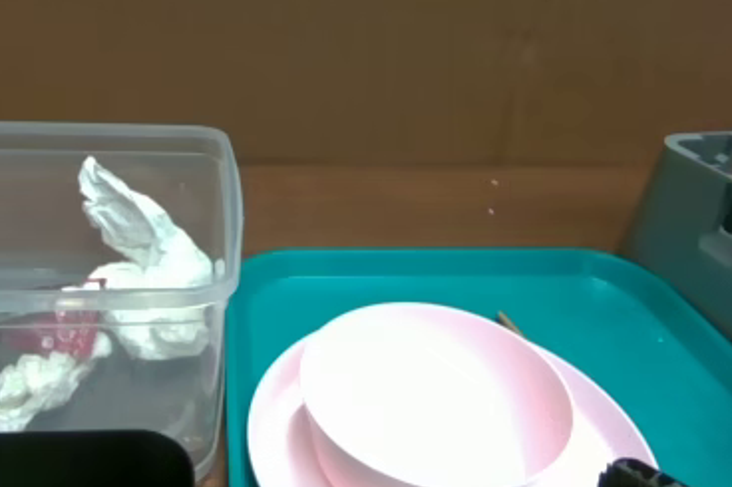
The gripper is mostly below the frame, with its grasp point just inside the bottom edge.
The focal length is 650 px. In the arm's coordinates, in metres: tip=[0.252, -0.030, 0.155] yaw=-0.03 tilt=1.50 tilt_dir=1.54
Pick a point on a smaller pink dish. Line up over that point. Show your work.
Smaller pink dish: pixel (436, 396)
Spot straight below the gripper: below the picture
Gap right in the picture ≈ 0.083 m
Gap up in the picture ≈ 0.179 m
Picture right, in the arm's axes = (cos(yaw), sin(yaw)) = (cos(-0.03), sin(-0.03)) = (1.000, -0.030)
Picture up, in the arm's axes = (-sin(yaw), cos(yaw)) = (0.030, 1.000)
Move = gap right * picture right + gap up * picture up = 0.083 * (1.000, -0.030) + 0.179 * (0.030, 1.000) = (0.088, 0.177) m
New position = tip + move = (0.252, -0.030) + (0.088, 0.177) = (0.340, 0.147) m
Length of the move = sqrt(0.088^2 + 0.177^2) = 0.198 m
Lined up already (within 0.02 m)? 0.198 >= 0.02, so no
